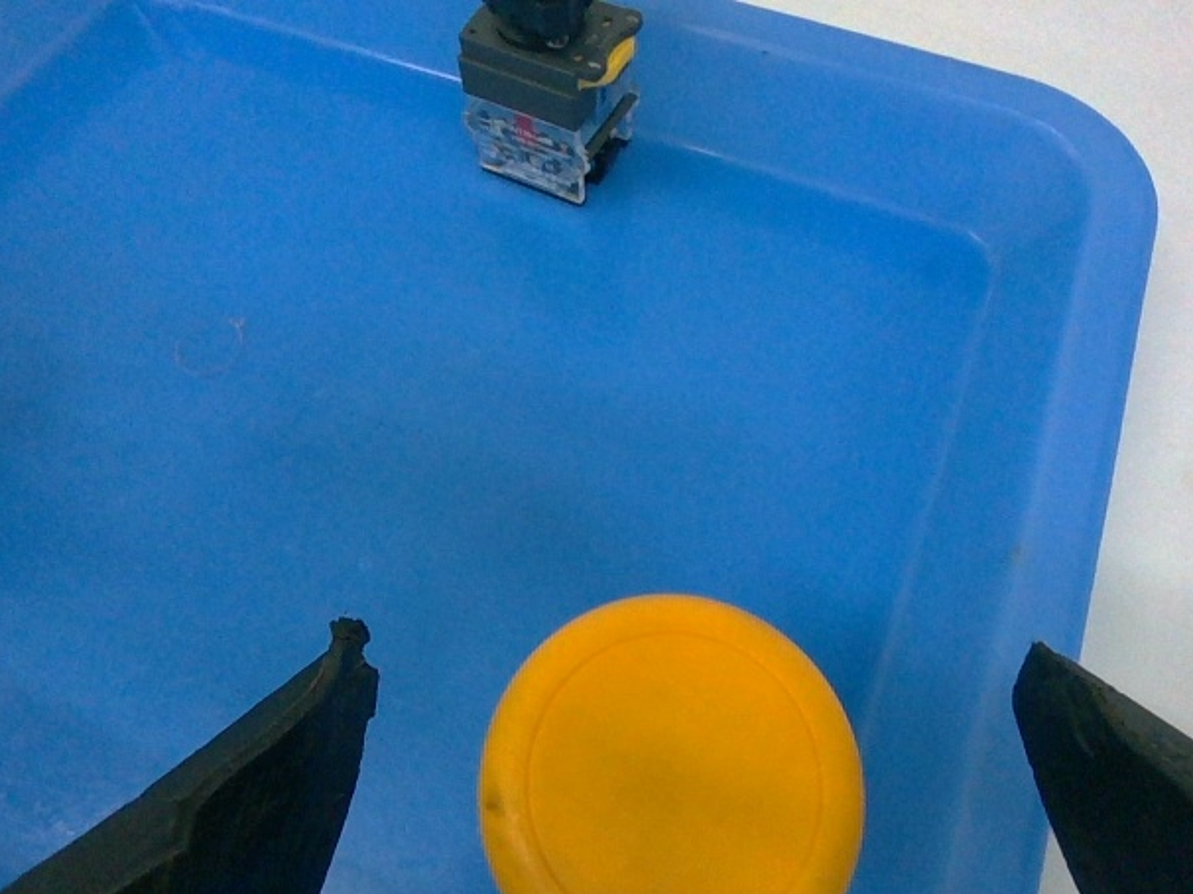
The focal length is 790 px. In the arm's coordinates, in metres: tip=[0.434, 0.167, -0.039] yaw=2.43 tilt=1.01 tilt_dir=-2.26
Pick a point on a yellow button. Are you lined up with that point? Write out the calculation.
Yellow button: pixel (672, 770)
Where the gripper would land if lowered straight down: (689, 670)
Gap right in the picture ≈ -0.003 m
Gap up in the picture ≈ -0.015 m
Picture right, in the arm's axes = (cos(yaw), sin(yaw)) = (cos(2.43), sin(2.43)) = (-0.757, 0.653)
Picture up, in the arm's axes = (-sin(yaw), cos(yaw)) = (-0.653, -0.757)
Move = gap right · picture right + gap up · picture up = -0.003 · (-0.757, 0.653) + (-0.015) · (-0.653, -0.757) = (0.012, 0.009) m
Goal = tip + move = (0.434, 0.167) + (0.012, 0.009) = (0.446, 0.176) m
Length of the move = √(0.012² + 0.009²) = 0.015 m
Lined up (within 0.02 m)? 0.015 < 0.02, so yes
